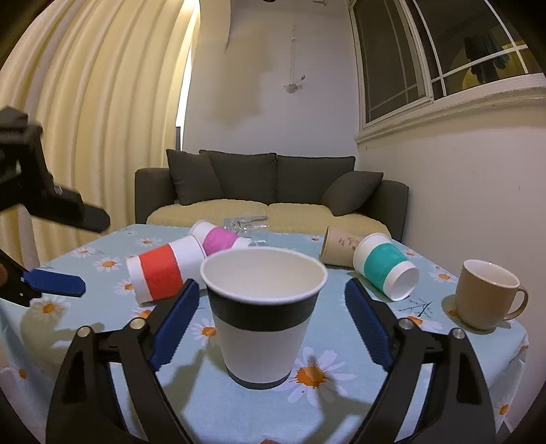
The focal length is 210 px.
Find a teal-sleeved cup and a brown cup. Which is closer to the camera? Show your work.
Teal-sleeved cup: at (378, 259), depth ~ 25.8 cm
Brown cup: at (340, 245), depth ~ 32.9 cm
Depths: 25.8 < 32.9
Closer to the camera: teal-sleeved cup
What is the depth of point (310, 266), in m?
0.132
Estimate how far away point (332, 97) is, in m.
1.359
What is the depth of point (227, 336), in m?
0.108
